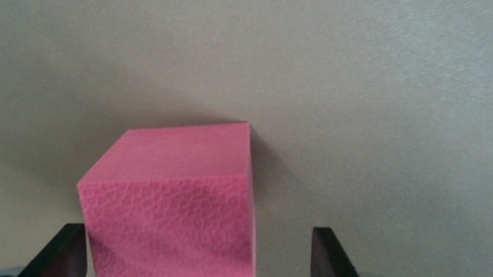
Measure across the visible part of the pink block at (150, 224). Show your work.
True size ≈ 5.8 cm
Edge pixels: (87, 228), (253, 219)
Apparent size = sqrt((253 - 87)^2 + (228 - 219)^2) = 166 px
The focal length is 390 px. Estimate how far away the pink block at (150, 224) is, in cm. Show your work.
Depth = focal length * true size / apparent size = 390 * 5.8 / 166 = 13.6 cm
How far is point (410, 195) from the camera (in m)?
0.19
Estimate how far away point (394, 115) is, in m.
0.18
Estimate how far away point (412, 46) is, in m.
0.17
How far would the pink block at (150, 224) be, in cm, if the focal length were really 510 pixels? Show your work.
Depth = focal length * true size / apparent size = 510 * 5.8 / 166 = 17.8 cm
